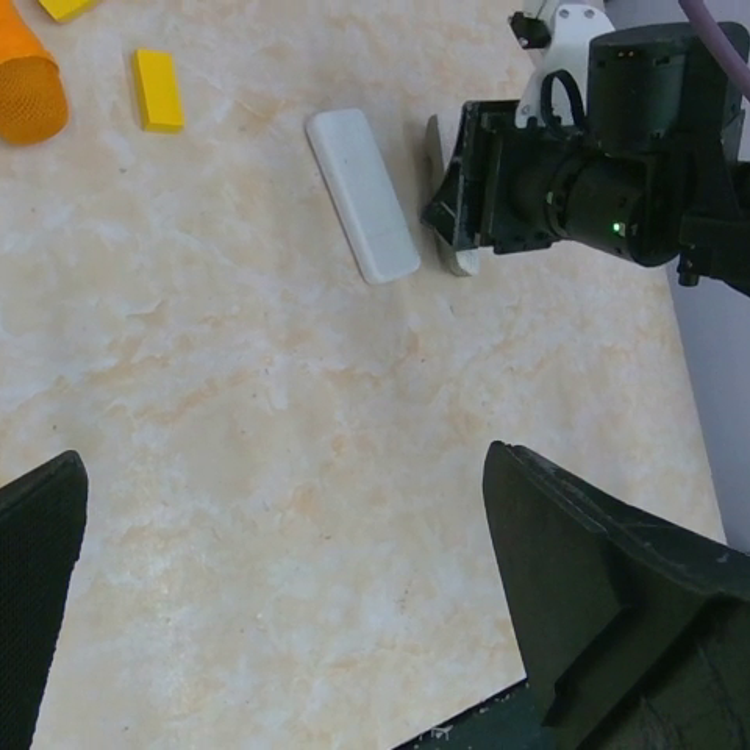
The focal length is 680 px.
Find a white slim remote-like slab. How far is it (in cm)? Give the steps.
Location: (341, 136)
Edges: (331, 112), (395, 278)
Apparent size = sqrt((395 - 331)^2 + (278 - 112)^2) = 178 px
True size ≈ 13.3 cm
Depth = focal length * true size / apparent size = 680 * 13.3 / 178 = 50.8 cm
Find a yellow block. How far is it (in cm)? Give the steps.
Location: (153, 63)
Edges: (151, 50), (165, 131)
Apparent size = sqrt((165 - 151)^2 + (131 - 50)^2) = 82 px
True size ≈ 5.4 cm
Depth = focal length * true size / apparent size = 680 * 5.4 / 82 = 44.8 cm
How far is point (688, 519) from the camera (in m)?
0.715
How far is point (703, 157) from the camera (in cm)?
33.4
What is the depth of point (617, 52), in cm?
33.0
